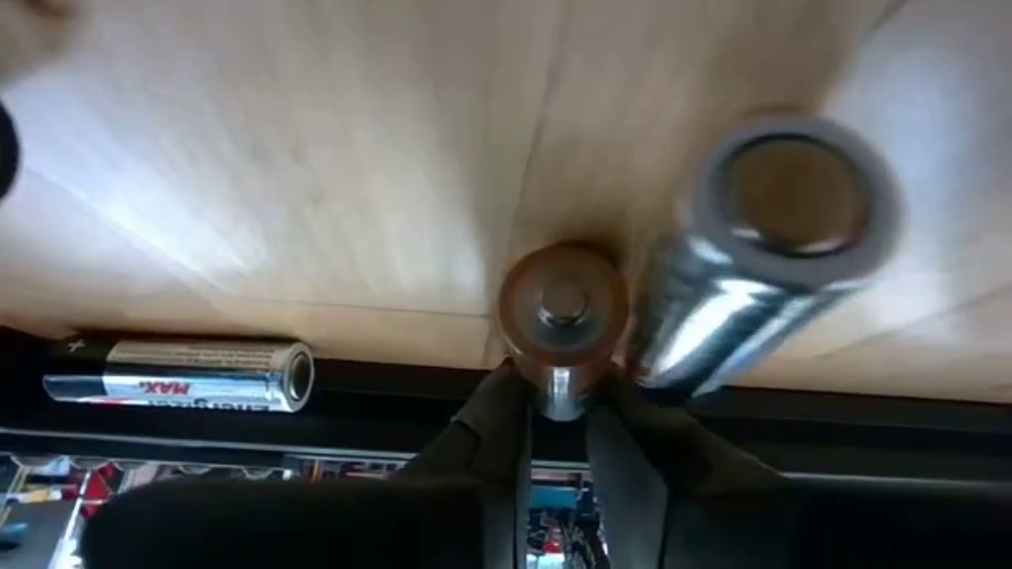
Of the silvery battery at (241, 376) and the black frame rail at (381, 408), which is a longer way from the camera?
the black frame rail

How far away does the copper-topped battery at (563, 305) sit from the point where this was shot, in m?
0.067 m

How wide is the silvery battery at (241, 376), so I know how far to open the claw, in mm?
13 mm

